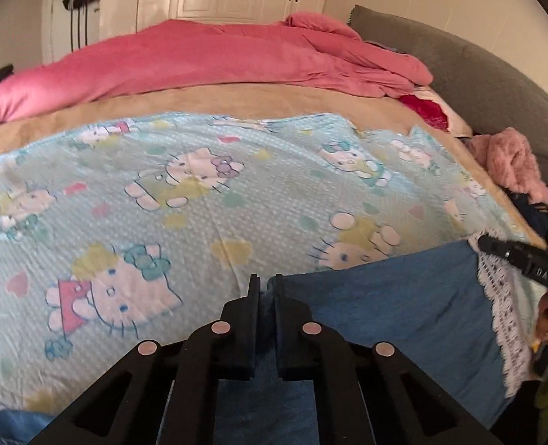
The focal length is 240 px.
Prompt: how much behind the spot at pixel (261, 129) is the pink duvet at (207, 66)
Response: Approx. 0.134 meters.

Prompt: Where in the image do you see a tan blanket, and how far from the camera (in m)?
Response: (227, 101), 0.418 meters

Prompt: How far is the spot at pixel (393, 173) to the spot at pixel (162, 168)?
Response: Approx. 0.321 meters.

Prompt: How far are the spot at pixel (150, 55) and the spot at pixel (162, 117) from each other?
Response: Approx. 0.274 meters.

